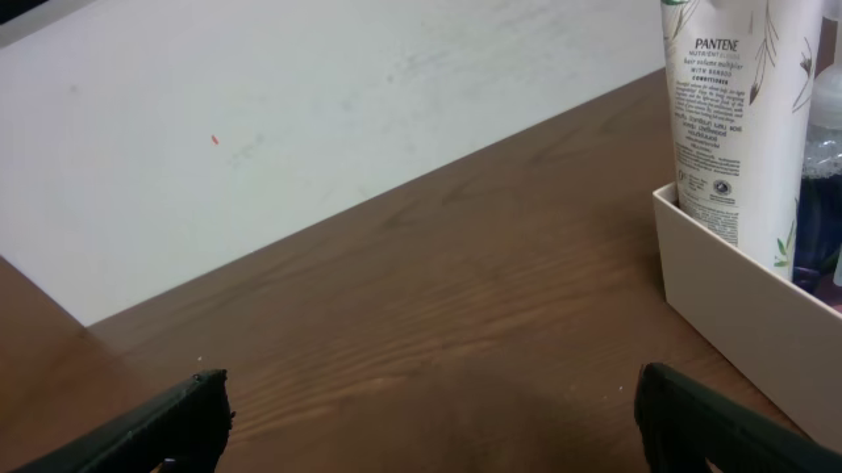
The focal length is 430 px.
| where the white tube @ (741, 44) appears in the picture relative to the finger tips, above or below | above |
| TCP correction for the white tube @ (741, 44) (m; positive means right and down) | [0.122, -0.068] |
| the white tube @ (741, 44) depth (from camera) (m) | 0.162 |
